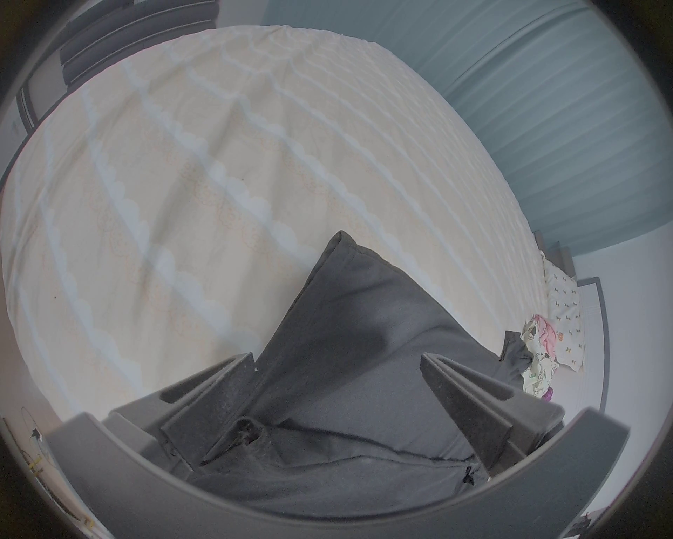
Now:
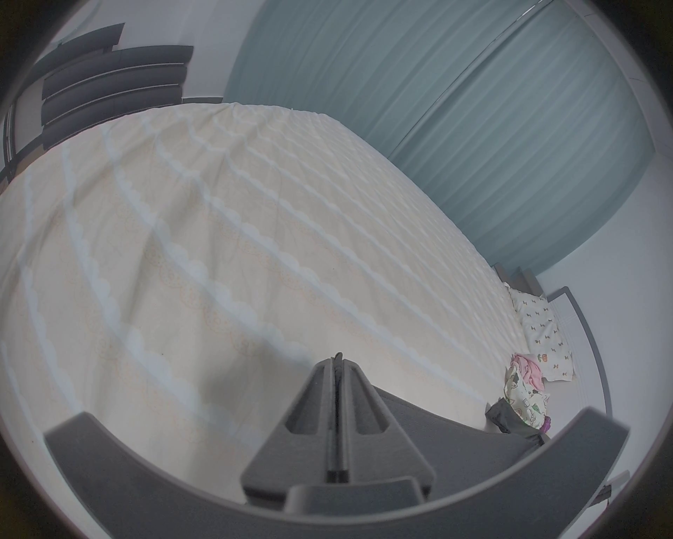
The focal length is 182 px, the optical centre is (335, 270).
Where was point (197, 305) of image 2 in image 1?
[276, 151]
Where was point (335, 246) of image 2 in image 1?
[389, 142]
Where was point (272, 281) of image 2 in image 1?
[338, 149]
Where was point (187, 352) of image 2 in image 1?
[264, 180]
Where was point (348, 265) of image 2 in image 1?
[399, 158]
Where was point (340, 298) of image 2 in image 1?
[392, 178]
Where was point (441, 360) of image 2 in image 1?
[473, 269]
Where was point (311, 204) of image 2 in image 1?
[367, 107]
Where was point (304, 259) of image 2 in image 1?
[363, 142]
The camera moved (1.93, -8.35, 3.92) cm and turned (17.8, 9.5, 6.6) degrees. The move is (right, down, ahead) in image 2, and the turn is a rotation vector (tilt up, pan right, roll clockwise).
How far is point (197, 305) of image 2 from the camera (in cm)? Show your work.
Same point in image 1: (276, 151)
Lens distortion: too large to triangulate
Estimated depth ≈ 12.4 cm
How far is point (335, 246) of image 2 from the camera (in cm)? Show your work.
Same point in image 1: (389, 142)
Lens distortion: too large to triangulate
Estimated depth ≈ 25.1 cm
